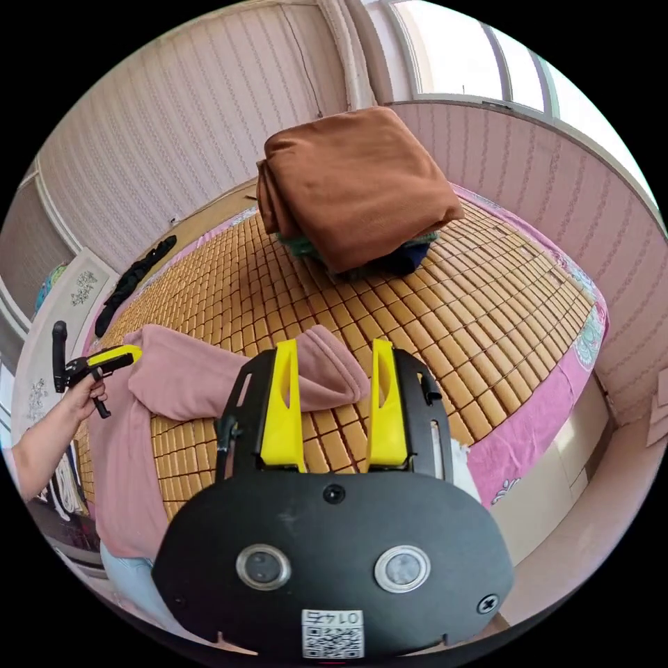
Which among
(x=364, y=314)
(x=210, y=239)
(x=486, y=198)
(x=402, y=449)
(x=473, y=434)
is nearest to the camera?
(x=402, y=449)

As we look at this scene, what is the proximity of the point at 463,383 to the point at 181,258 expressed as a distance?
2.922 ft

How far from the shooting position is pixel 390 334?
22.6 cm

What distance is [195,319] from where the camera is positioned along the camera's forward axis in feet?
1.119

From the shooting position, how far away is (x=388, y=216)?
17.9cm

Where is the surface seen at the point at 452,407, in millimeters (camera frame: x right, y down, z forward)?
(118, 66, 170)

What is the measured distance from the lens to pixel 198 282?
0.410m

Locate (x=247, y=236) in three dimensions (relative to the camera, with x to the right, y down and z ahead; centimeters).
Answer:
(-24.6, -29.0, 46.6)

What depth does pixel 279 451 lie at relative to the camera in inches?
2.36

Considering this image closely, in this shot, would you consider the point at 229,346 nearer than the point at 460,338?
No

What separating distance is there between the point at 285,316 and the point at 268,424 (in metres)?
0.227

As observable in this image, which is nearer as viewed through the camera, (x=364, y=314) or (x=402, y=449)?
(x=402, y=449)

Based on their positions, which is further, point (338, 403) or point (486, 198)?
point (486, 198)

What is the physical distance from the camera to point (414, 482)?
4.5 cm

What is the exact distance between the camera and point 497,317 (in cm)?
20.3

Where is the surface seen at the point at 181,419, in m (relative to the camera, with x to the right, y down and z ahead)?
(-0.232, 0.116, 0.224)

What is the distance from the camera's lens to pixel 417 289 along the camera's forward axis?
0.250m

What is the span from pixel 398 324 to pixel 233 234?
1.874ft

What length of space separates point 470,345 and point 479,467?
0.437 ft

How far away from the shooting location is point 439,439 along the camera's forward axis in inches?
2.44

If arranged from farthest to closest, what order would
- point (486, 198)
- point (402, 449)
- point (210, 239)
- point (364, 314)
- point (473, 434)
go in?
point (210, 239), point (486, 198), point (364, 314), point (473, 434), point (402, 449)

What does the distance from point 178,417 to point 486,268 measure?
0.535 m

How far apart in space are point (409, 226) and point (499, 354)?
0.584 ft
